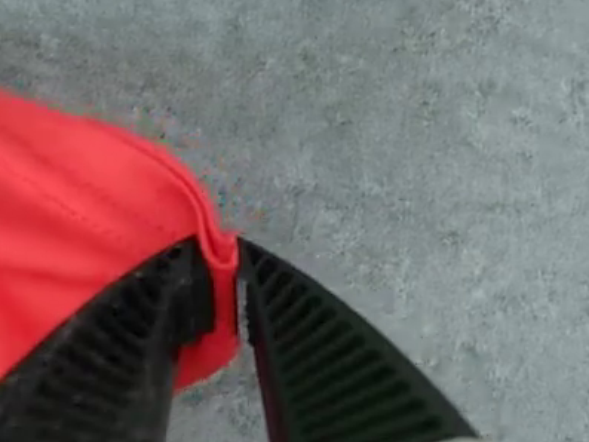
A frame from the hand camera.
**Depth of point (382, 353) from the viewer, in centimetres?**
about 10.2cm

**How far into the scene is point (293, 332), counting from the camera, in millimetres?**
about 108mm

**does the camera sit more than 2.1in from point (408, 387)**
yep

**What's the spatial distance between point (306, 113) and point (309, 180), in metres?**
about 0.027m

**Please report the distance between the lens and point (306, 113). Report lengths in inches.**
about 10.5in

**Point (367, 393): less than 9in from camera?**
yep

